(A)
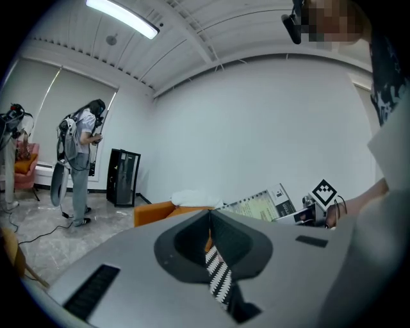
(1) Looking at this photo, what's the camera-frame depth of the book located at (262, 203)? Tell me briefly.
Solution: Depth: 25.7 centimetres.
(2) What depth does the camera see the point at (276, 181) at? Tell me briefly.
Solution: 77.9 centimetres or so.
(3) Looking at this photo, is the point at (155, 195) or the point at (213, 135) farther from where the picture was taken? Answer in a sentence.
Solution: The point at (155, 195) is farther.
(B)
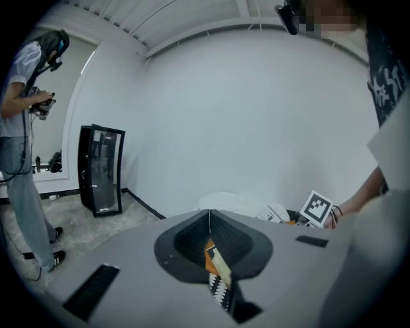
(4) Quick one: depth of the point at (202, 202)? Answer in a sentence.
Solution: It's 60.5 centimetres away.
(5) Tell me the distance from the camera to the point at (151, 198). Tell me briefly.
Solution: Close to 113.2 centimetres.
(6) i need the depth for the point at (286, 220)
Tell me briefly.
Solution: Close to 46.1 centimetres.
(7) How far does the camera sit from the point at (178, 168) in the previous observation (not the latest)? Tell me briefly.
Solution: 143.2 centimetres from the camera.
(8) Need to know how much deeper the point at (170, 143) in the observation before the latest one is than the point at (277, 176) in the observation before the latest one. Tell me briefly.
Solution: About 85.0 centimetres.
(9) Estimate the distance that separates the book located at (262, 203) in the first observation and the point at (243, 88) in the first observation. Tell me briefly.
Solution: Looks like 142.3 centimetres.
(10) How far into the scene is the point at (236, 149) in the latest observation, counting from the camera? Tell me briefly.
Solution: Close to 71.9 centimetres.
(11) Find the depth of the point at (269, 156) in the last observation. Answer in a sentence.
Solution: Its depth is about 62.7 centimetres.
